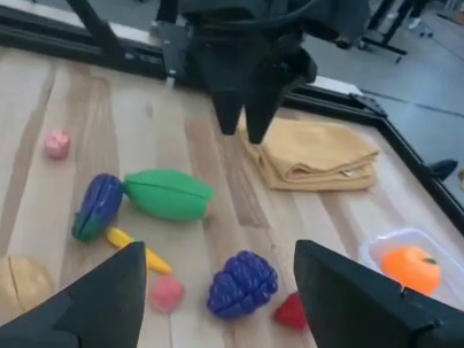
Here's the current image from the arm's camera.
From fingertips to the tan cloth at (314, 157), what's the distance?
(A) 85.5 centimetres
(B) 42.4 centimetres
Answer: B
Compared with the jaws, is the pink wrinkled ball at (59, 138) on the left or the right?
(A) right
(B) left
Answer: B
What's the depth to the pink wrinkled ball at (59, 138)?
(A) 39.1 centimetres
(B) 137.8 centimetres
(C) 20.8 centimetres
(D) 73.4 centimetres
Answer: A
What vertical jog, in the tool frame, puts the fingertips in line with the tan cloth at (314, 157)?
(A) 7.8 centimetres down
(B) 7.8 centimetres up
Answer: A
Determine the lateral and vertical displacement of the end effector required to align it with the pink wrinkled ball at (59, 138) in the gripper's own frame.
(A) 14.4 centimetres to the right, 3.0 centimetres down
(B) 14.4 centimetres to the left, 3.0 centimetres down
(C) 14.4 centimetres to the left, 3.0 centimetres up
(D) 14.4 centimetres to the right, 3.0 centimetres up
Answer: B
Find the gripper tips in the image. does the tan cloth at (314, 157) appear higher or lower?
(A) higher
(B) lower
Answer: A
